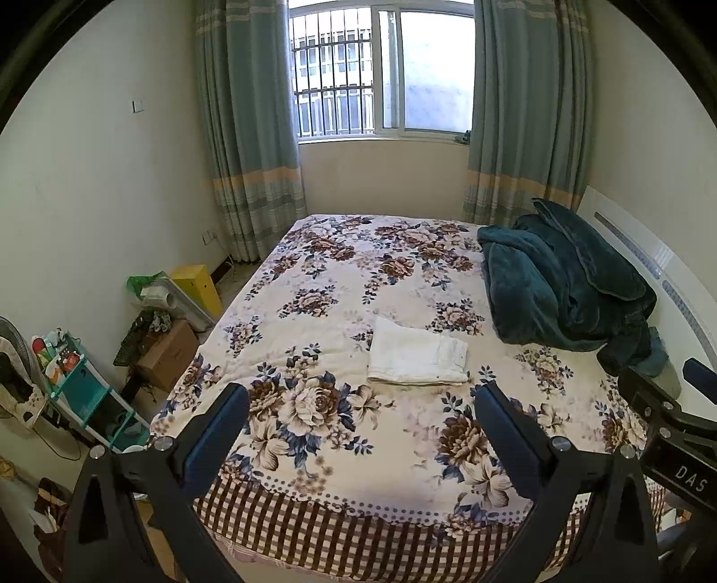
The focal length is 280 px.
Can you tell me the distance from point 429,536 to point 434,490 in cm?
11.7

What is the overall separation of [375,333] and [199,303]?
1322 millimetres

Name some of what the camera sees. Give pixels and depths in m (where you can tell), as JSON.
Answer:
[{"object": "folded white pants", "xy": [417, 359], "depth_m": 0.789}, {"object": "window", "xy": [381, 76]}, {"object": "bed", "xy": [341, 453], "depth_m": 0.594}]

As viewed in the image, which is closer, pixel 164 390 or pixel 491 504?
pixel 491 504

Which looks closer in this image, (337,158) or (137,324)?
(137,324)

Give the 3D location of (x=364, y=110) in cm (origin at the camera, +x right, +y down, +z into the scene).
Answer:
(4.8, -138.1, 155.5)

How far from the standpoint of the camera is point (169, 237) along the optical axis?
1.53m

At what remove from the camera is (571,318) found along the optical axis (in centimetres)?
73.5

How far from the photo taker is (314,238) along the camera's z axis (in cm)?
147.4

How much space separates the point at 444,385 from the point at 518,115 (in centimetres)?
158.2

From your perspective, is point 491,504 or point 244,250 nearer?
point 491,504

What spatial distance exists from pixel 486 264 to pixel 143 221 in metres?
1.99

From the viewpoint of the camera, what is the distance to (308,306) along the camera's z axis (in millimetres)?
1036

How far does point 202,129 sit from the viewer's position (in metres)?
1.52

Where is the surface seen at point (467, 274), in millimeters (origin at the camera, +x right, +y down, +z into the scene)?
(486, -146, 1131)

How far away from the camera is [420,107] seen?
141.4cm

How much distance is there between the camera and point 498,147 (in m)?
1.26

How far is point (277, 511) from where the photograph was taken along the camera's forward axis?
46.8 centimetres
